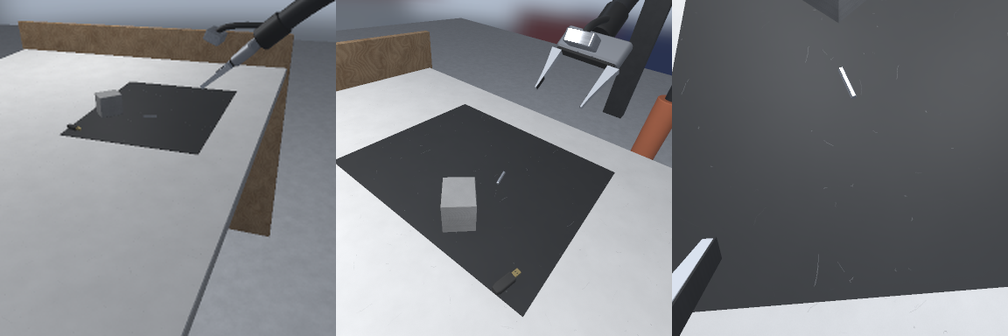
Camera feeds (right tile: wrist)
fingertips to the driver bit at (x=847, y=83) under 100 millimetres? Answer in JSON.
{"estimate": false}
